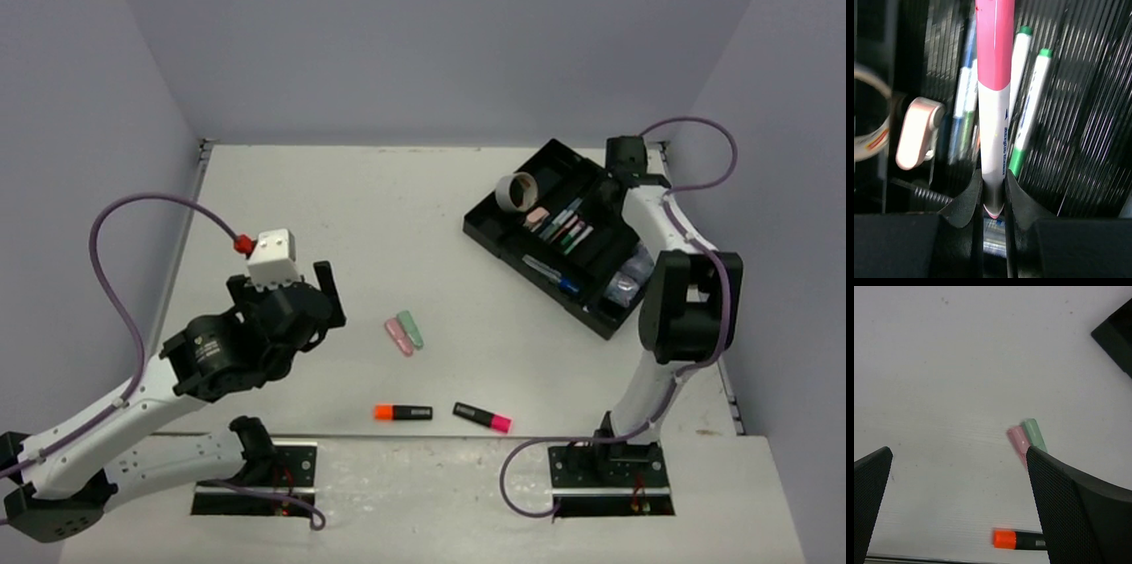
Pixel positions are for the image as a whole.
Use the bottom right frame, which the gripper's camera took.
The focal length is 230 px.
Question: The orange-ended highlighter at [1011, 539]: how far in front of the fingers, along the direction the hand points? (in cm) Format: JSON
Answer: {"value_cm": 2}

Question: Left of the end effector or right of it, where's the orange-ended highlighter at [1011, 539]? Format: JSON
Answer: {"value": "right"}

